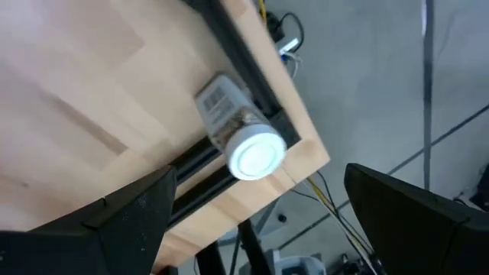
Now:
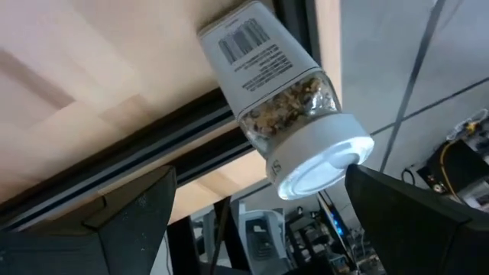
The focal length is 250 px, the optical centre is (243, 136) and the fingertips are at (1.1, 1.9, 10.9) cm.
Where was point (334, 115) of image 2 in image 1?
[252, 125]
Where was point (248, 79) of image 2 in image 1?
[215, 118]
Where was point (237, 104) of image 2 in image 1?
[210, 132]
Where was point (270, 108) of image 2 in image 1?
[224, 130]
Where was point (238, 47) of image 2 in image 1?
[211, 102]
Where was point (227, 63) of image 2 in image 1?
[206, 112]
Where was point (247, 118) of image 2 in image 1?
[214, 137]
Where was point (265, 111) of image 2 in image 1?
[222, 132]
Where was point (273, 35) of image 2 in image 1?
[227, 92]
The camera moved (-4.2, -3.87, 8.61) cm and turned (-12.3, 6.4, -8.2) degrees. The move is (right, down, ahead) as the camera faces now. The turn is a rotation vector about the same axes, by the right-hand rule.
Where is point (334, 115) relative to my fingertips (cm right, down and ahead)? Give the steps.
In image 1: (252, 125)
Lens distortion: small
Corrected for the turn = (252, 125) rotated by (12.3, -6.4, 8.2) degrees = (229, 69)
Parallax in x = 229 - 334 = -105 px
Pixels from centre = 229 - 243 = -14 px
Depth = (focal length * move right - pixels from centre * move ahead) / parallax = (250 * (-4.2) - (-14) * 8.61) / (-105) = (-1050 - (-120.54)) / (-105) = -929.46 / (-105) = 8.9 cm
Right of the camera = (x - centre x) * depth / focal length = (334 - 243) * 8.9 / 250 = 3.2 cm
Down from the camera = (y - centre y) * depth / focal length = (115 - 136) * 8.9 / 250 = -0.7 cm
Offset = (right, down, depth) - fingertips = (3.2, -0.7, 8.9) - (1.1, 1.9, 10.9) = (2.1, -2.6, -2.0) cm
Between the fingers? no
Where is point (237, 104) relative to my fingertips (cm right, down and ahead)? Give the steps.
In image 1: (210, 132)
Lens distortion: small
Corrected for the turn = (210, 132) rotated by (12.3, -6.4, 8.2) degrees = (185, 70)
Parallax in x = 185 - 237 = -52 px
Pixels from centre = 185 - 243 = -58 px
Depth = (focal length * move right - pixels from centre * move ahead) / parallax = (250 * (-4.2) - (-58) * 8.61) / (-52) = (-1050 - (-499.38)) / (-52) = -550.62 / (-52) = 10.6 cm
Right of the camera = (x - centre x) * depth / focal length = (237 - 243) * 10.6 / 250 = -0.3 cm
Down from the camera = (y - centre y) * depth / focal length = (104 - 136) * 10.6 / 250 = -1.4 cm
Offset = (right, down, depth) - fingertips = (-0.3, -1.4, 10.6) - (1.1, 1.9, 10.9) = (-1.4, -3.3, -0.3) cm
Between the fingers? no
